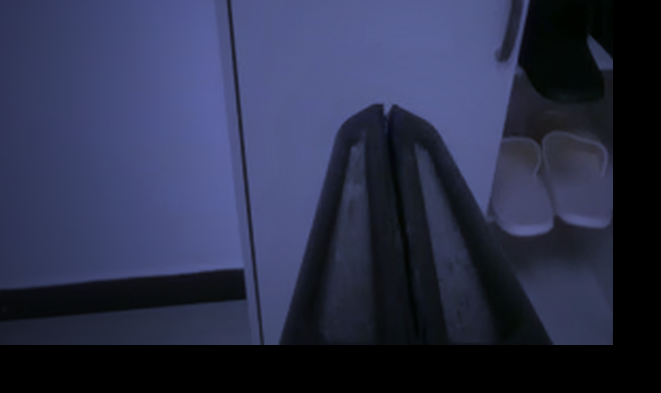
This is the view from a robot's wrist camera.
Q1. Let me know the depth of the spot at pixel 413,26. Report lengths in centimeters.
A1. 49.7

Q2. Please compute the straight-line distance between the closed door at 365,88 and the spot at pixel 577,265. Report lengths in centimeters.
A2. 55.3

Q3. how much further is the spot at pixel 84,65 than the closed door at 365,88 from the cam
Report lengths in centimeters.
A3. 25.0

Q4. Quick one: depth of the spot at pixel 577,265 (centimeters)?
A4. 93.2

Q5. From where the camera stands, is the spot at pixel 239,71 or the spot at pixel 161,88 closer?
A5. spot at pixel 239,71

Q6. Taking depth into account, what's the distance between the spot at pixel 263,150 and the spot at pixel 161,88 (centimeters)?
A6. 30.3

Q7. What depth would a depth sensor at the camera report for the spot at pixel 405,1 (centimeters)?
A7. 48.2

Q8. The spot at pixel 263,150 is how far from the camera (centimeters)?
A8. 54.6

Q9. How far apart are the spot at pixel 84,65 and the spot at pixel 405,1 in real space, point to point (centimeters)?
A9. 43.0

